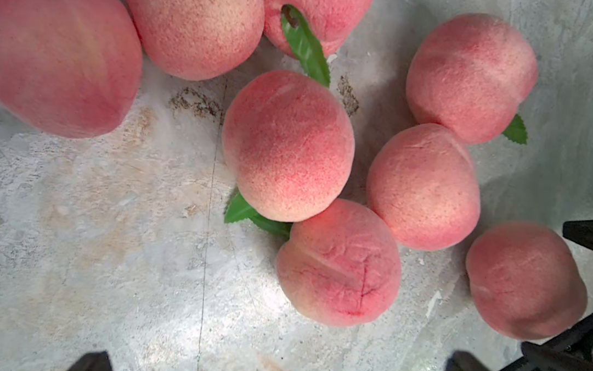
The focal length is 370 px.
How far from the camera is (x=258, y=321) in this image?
271mm

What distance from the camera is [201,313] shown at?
25.7 centimetres

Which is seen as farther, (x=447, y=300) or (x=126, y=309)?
(x=447, y=300)

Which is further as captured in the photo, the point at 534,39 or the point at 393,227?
the point at 534,39

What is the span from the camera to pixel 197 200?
250 millimetres

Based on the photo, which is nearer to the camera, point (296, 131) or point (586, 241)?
point (296, 131)

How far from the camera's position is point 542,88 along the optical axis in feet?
1.118

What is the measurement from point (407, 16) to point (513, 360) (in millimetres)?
302

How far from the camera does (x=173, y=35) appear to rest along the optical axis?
0.178 meters

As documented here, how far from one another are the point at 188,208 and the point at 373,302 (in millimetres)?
130

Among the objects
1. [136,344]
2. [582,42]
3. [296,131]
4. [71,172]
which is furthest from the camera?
[582,42]

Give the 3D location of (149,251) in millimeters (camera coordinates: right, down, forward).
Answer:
(-99, 41, 243)

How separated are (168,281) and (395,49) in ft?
0.763

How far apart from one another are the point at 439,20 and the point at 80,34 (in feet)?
0.856

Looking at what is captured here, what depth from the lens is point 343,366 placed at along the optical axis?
29.8cm

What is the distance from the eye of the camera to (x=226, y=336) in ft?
0.868

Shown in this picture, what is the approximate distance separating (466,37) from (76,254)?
280 millimetres

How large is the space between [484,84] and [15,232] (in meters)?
0.304

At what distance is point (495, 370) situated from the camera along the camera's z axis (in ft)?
1.161

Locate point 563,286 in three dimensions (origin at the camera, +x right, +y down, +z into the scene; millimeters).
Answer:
(193, 67, 288)

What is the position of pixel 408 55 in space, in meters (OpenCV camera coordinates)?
(0.087, -0.096, 0.292)

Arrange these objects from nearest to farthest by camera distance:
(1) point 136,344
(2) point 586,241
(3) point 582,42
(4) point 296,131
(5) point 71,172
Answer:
(4) point 296,131, (5) point 71,172, (1) point 136,344, (2) point 586,241, (3) point 582,42

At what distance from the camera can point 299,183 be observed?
19.6 centimetres
